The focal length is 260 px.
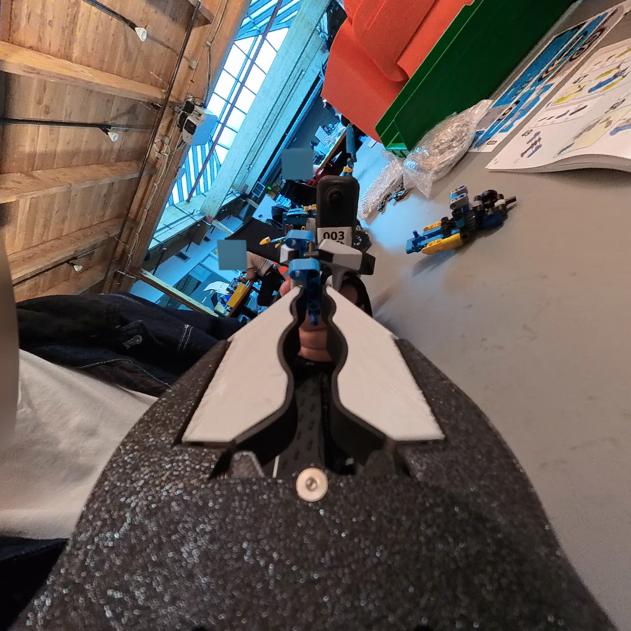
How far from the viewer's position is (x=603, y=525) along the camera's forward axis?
102mm

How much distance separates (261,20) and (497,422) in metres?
7.379

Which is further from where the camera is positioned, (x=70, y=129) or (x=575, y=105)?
(x=70, y=129)

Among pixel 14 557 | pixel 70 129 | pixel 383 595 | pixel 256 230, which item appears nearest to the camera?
pixel 383 595

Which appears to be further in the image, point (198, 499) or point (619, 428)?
point (619, 428)

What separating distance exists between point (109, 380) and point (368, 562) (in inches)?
14.23

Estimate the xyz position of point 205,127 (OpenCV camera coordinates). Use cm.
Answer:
(-179.7, -306.2, 431.5)

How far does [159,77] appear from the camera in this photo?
382.9cm

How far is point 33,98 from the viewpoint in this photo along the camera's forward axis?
264.9 cm

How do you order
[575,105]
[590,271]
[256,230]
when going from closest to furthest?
[590,271] < [575,105] < [256,230]

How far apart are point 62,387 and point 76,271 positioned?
5.834 meters

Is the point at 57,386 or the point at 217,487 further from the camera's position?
the point at 57,386

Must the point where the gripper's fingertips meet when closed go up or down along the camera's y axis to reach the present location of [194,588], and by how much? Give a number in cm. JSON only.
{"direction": "down", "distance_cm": 5.6}

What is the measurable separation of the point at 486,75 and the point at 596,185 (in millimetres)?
371

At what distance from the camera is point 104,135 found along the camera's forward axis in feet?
11.925

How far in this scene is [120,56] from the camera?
3185 millimetres

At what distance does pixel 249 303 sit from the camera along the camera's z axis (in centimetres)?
474.3

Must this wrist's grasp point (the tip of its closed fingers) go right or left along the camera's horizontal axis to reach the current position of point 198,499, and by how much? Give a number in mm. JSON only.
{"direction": "left", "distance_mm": 21}

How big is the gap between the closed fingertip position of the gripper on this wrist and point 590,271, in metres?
0.165

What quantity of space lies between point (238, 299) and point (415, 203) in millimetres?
3354

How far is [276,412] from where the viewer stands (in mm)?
70

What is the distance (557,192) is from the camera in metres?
0.209

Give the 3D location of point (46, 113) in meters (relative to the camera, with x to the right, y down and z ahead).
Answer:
(-2.887, -2.162, 2.838)

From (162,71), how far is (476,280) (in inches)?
217.14

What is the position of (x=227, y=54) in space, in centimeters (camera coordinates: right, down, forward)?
(-131.1, -391.4, 396.3)

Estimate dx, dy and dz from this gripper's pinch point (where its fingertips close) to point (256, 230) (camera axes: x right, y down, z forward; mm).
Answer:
(-326, -451, 1307)

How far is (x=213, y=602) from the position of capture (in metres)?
0.038
